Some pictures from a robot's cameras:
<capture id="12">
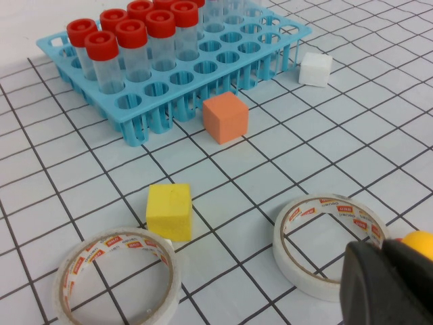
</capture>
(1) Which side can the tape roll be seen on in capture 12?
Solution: Right.
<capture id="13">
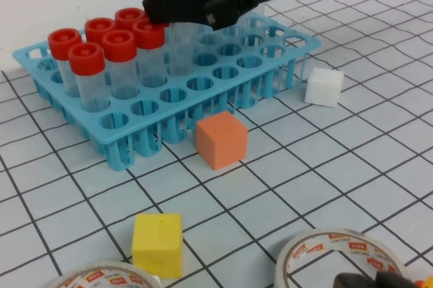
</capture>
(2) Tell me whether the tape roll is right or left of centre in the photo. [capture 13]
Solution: Right.
